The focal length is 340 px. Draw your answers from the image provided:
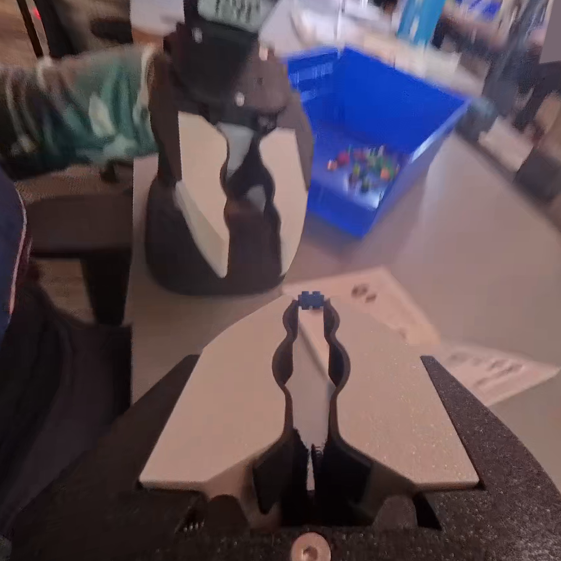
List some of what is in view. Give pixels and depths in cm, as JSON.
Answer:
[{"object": "blue bin", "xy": [371, 101], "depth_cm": 56.5}]

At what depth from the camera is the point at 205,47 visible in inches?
8.83

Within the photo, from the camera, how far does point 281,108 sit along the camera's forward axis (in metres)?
0.23

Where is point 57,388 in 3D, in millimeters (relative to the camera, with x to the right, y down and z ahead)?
(-143, 73, 229)

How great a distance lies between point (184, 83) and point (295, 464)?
23.5cm

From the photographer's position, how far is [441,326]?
0.31 m

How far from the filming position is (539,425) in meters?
0.24

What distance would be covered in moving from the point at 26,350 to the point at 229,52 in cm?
22.0

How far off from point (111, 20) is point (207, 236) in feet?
3.01

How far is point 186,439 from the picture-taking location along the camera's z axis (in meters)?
0.07

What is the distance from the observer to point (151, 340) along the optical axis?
26.0 centimetres

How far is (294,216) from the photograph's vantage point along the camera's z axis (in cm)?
21.9

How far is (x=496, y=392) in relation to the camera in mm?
182

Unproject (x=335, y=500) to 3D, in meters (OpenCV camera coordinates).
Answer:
(0.033, 0.134, 0.187)

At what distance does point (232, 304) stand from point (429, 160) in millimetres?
344
